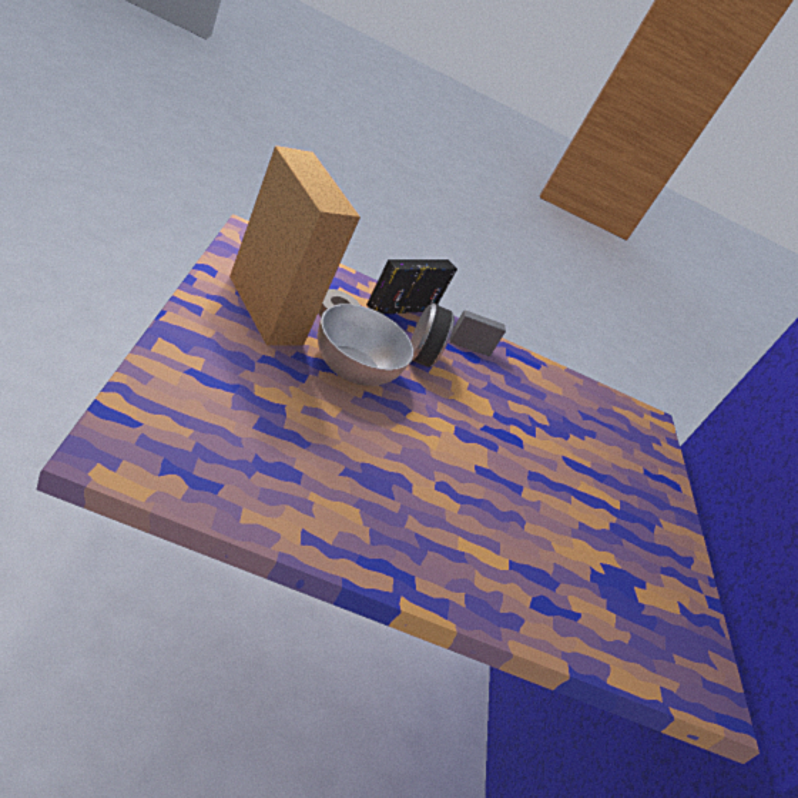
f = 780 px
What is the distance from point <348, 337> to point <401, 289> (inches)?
~5.2 inches
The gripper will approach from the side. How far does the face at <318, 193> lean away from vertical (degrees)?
~89 degrees
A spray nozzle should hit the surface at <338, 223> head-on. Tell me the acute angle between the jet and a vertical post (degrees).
~89 degrees
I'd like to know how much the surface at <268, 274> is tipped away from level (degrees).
~90 degrees
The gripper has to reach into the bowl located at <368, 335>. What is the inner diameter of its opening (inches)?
~4.9 inches
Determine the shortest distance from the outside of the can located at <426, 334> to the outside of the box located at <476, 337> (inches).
~1.8 inches
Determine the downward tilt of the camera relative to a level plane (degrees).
~35 degrees
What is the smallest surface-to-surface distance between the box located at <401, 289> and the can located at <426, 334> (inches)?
~2.1 inches
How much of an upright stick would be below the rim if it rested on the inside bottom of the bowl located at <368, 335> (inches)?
~2.0 inches
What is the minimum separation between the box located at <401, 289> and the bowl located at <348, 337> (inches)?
~3.1 inches
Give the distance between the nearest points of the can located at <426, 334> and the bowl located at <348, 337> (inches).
~0.9 inches
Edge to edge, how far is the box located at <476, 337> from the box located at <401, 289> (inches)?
~2.2 inches
